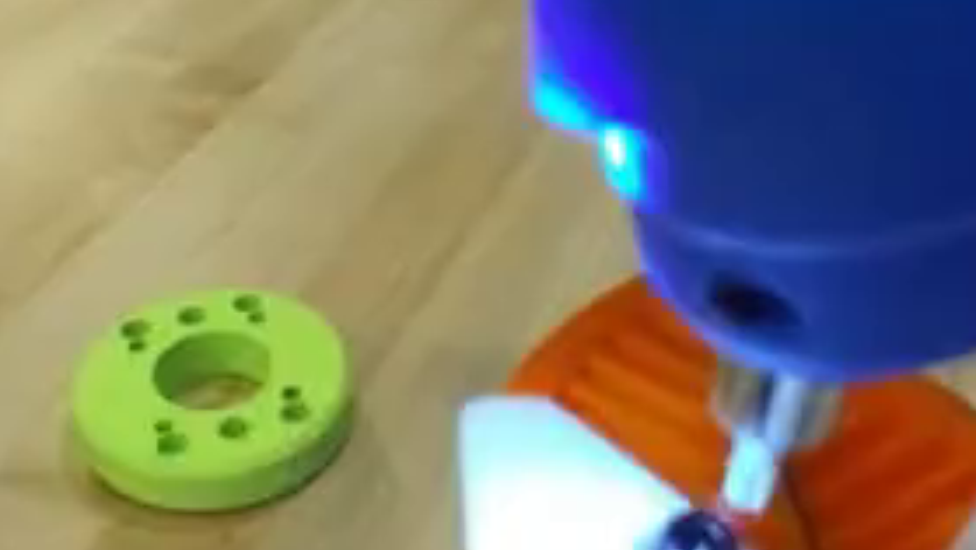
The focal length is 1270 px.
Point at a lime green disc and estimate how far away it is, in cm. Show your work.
Position in the image: (211, 383)
Opposite edges: (75, 401), (348, 401)
Apparent size = 348 − 75 = 273 px
Actual size ≈ 8.5 cm
Depth = focal length × actual size ÷ apparent size = 1270 × 8.5 ÷ 273 = 39.5 cm
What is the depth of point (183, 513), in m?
0.385
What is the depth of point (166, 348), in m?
0.416
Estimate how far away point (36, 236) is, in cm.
50.8
